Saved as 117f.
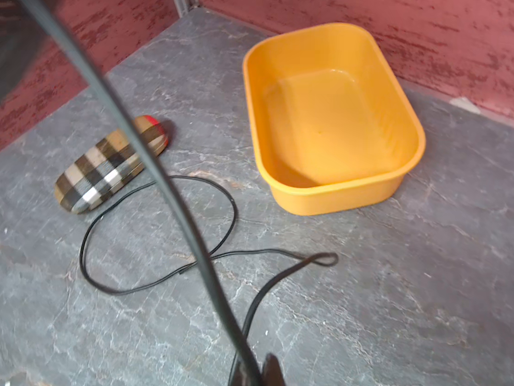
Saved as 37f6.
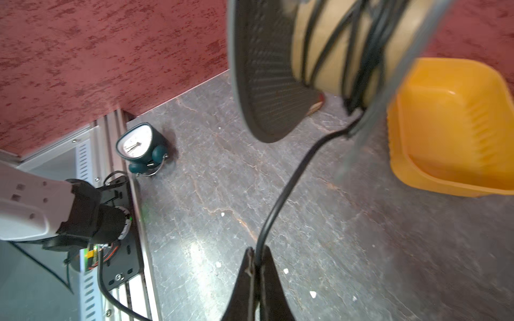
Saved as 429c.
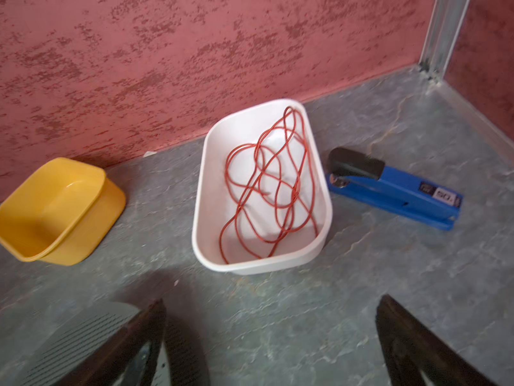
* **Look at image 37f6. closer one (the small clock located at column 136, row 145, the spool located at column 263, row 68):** the spool
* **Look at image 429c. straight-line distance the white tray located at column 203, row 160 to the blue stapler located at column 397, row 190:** 25.5 cm
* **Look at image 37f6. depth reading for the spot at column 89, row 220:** 26.2 cm
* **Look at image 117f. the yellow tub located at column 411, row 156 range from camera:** 30.9 cm
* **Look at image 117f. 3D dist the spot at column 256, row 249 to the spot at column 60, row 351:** 22.3 cm
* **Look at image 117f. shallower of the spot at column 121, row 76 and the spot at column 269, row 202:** the spot at column 269, row 202
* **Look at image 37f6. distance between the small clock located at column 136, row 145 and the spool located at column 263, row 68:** 37.8 cm
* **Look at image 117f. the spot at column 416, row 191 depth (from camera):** 34.4 cm
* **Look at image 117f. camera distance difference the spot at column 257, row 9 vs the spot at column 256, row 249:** 24.1 cm
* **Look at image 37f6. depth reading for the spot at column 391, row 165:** 32.9 cm
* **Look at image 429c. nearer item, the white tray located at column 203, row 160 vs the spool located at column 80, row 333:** the spool
